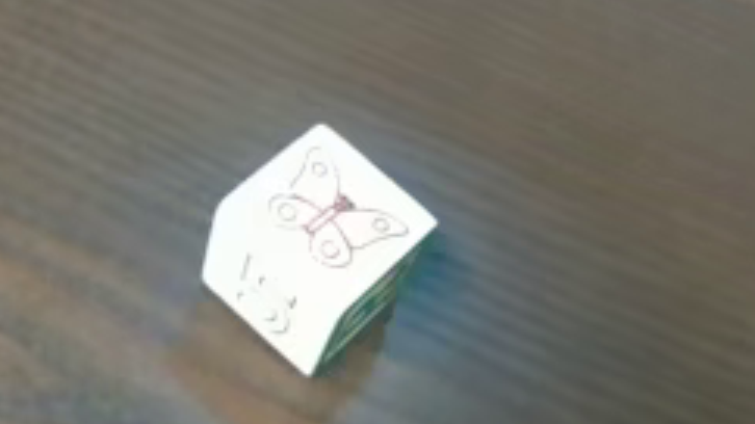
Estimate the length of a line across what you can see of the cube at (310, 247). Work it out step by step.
True size ≈ 4.0 cm
Edges: (243, 319), (382, 172)
Size in pixels = sqrt((382 - 243)^2 + (319 - 172)^2) = 202 px
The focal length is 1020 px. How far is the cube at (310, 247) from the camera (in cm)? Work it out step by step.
Depth = focal length * true size / size in pixels = 1020 * 4.0 / 202 = 20.2 cm
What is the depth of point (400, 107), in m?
0.24
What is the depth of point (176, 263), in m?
0.21
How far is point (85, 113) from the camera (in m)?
0.22
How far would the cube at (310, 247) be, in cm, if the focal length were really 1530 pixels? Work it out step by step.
Depth = focal length * true size / size in pixels = 1530 * 4.0 / 202 = 30.3 cm
